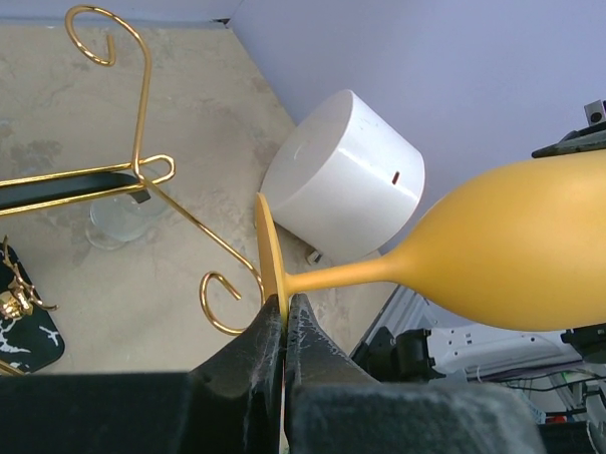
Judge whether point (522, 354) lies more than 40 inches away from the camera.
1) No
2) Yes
1)
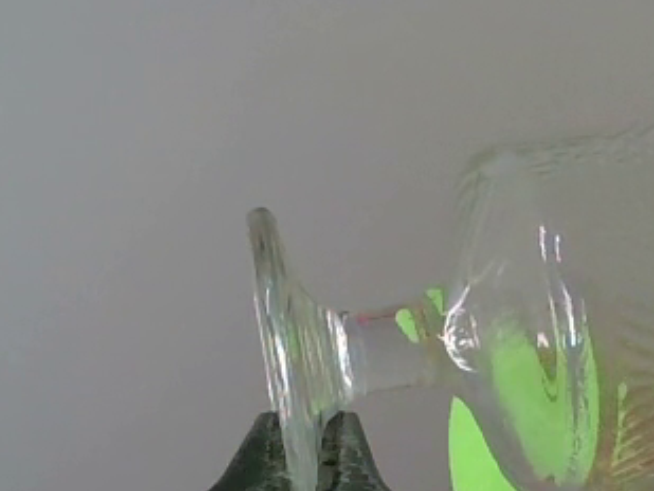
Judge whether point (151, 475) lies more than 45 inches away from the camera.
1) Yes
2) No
2)
